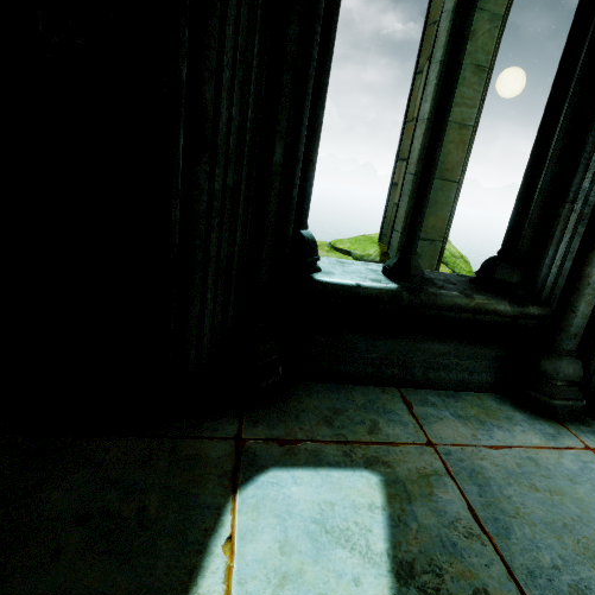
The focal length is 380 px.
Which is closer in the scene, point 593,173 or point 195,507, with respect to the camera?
point 195,507

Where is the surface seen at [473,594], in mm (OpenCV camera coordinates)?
(655, 1097, 1368)

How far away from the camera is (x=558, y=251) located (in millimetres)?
2530

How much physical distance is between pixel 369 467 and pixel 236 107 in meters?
1.87

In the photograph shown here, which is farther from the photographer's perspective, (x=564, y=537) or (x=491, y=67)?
(x=491, y=67)

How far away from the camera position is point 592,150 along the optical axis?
2335 millimetres

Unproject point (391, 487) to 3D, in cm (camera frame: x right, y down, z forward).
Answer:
(46, 92, 181)

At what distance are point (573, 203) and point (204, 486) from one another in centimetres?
280

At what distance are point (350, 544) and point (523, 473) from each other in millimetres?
1141

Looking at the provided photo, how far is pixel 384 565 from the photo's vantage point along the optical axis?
4.71 feet

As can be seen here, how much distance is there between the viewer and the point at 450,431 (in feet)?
7.49

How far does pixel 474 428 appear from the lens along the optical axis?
2.35m

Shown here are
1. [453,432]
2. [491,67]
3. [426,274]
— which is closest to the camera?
[453,432]

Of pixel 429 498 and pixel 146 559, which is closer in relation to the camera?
pixel 146 559

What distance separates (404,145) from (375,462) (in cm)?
687

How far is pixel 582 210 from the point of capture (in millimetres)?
2422

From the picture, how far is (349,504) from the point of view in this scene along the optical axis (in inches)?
66.5

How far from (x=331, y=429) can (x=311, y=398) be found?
0.30 metres

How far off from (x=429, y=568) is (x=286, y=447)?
0.83 m

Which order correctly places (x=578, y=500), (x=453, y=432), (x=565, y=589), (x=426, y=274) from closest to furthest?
(x=565, y=589)
(x=578, y=500)
(x=453, y=432)
(x=426, y=274)

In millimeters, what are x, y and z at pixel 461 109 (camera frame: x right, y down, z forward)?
(2630, -2986, 5871)

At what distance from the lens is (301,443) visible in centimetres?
202

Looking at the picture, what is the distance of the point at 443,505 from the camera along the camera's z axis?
1.74m
